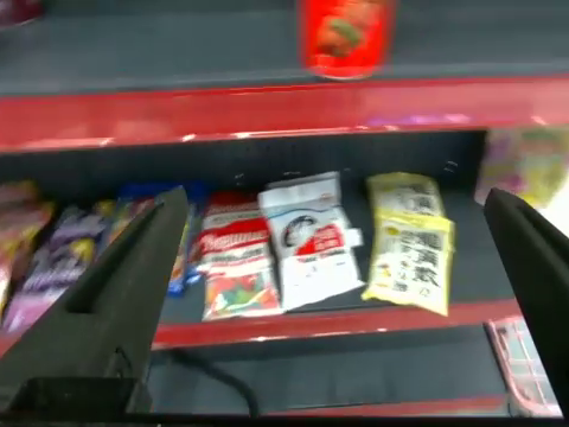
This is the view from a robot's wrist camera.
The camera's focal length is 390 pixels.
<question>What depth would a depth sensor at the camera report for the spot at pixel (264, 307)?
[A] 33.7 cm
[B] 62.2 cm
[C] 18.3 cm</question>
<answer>B</answer>
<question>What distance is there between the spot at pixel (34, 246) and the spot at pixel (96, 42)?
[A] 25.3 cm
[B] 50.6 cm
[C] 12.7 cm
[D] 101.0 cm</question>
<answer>B</answer>
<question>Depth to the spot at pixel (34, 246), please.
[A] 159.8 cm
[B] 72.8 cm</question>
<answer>B</answer>
